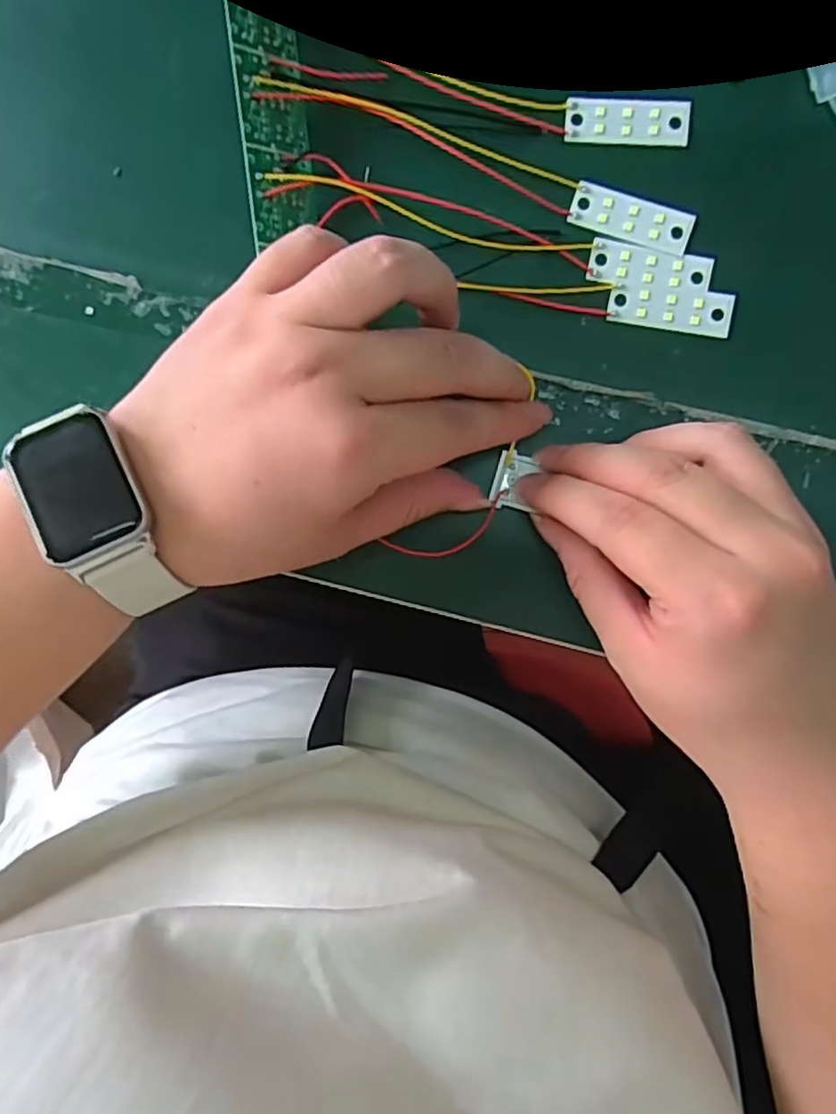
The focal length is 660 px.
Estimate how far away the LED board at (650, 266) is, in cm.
25.1
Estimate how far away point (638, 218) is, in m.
0.248
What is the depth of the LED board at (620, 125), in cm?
24.9
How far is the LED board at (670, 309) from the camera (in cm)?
25.1
